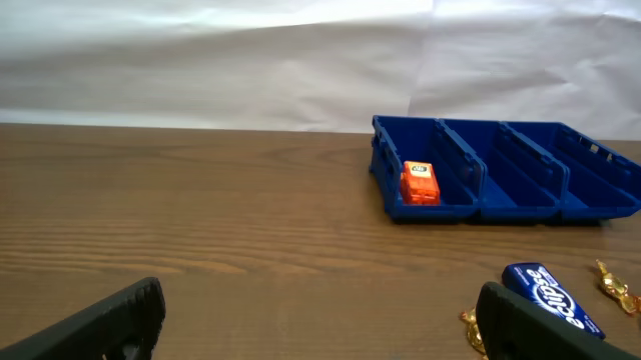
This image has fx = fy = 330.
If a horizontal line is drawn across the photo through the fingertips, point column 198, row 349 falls below it.
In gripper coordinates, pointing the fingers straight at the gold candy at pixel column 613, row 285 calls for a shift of 28.1 cm to the right and 15.8 cm down.
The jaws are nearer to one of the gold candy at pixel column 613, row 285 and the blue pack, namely the blue pack.
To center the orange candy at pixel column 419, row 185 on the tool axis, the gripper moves 10.9 cm to the right and 10.6 cm down.
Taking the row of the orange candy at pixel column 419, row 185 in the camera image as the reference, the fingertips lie below it.
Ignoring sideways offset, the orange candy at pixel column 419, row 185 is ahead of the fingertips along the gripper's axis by 28.5 cm.
